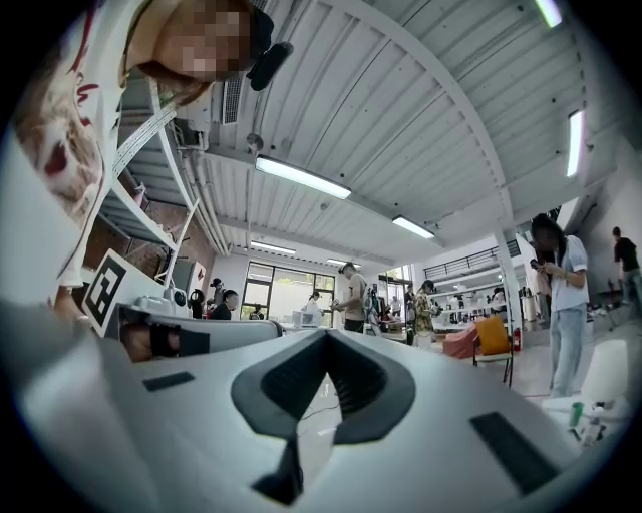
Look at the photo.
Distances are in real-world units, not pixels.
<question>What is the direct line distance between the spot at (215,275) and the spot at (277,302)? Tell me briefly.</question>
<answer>I get 2.39 meters.</answer>
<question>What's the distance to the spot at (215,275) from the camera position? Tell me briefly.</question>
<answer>Roughly 4.50 meters.</answer>
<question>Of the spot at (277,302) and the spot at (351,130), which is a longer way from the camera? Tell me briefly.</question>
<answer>It would be the spot at (277,302).</answer>
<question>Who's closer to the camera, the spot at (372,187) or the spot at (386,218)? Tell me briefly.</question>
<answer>The spot at (372,187), it seems.</answer>
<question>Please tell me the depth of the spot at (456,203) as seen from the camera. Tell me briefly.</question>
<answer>Close to 2.28 meters.</answer>
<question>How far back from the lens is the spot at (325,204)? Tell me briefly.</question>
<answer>Estimated at 2.75 meters.</answer>
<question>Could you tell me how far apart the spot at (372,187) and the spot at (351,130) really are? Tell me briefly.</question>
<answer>The distance is about 1.00 meters.</answer>
